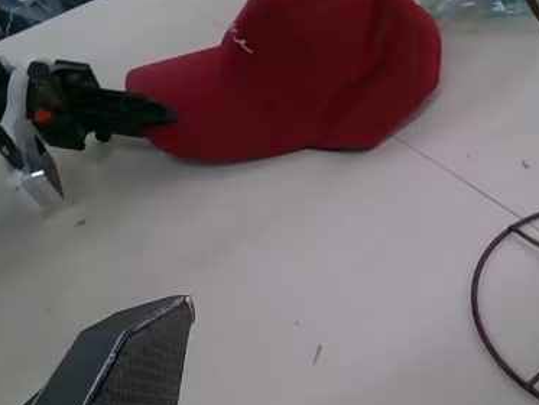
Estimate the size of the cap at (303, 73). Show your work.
True size ≈ 21.7 cm
Edges: (181, 157), (412, 0)
Size in pixels = √((412 - 181)² + (157 - 0)²) = 279 px
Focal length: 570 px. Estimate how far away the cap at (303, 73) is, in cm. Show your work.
Depth = focal length · true size / size in pixels = 570 · 21.7 / 279 = 44.3 cm
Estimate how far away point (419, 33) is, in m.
0.444
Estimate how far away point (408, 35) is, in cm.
43.9
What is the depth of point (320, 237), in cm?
39.0
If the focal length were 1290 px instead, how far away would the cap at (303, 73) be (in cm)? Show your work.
Depth = focal length · true size / size in pixels = 1290 · 21.7 / 279 = 100.3 cm
